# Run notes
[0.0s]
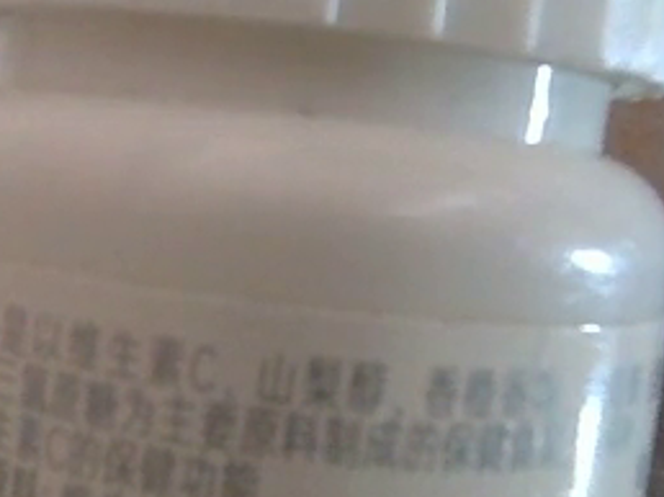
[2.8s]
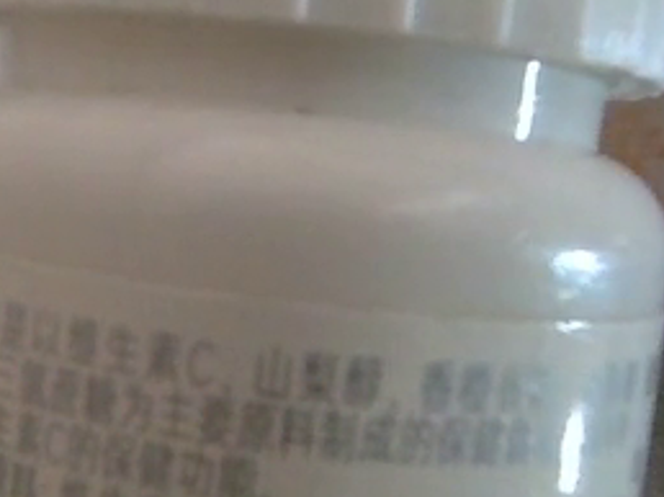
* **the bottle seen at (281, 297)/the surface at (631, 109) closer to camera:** The bottle seen at (281, 297)
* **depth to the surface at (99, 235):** 49 mm
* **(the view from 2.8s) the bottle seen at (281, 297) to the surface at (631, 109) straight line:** 625 mm
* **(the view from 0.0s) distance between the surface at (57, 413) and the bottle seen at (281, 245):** 14 mm
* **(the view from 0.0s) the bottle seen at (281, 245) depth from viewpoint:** 48 mm
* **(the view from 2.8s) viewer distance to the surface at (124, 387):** 49 mm
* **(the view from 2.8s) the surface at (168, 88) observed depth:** 53 mm
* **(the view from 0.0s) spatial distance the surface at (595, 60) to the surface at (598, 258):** 11 mm
